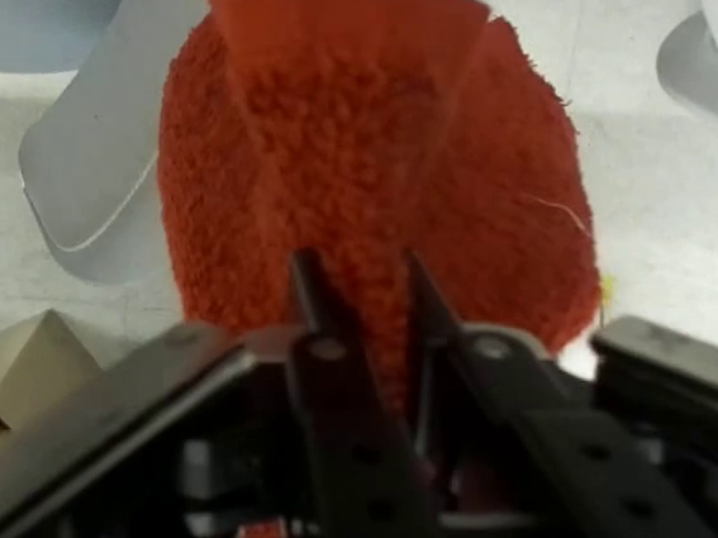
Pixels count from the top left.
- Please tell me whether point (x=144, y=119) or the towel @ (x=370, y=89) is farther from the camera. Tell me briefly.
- That's point (x=144, y=119).
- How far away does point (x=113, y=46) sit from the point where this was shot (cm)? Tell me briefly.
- Around 55.8 cm.
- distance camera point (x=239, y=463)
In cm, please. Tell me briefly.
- Around 11.9 cm.
